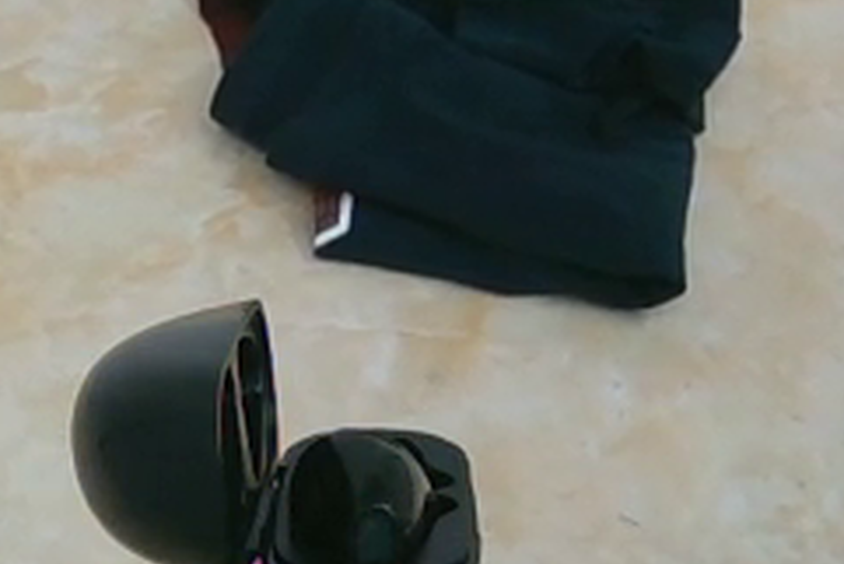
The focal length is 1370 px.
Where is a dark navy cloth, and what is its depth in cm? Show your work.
Position in the image: (481, 22)
Opposite edges: (200, 6), (718, 68)
Apparent size = sqrt((718 - 200)**2 + (68 - 6)**2) = 522 px
Real size ~ 21.0 cm
Depth = focal length * real size / apparent size = 1370 * 21.0 / 522 = 55.1 cm
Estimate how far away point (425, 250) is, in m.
0.493
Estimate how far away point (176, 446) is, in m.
0.124
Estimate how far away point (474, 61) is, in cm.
49.8
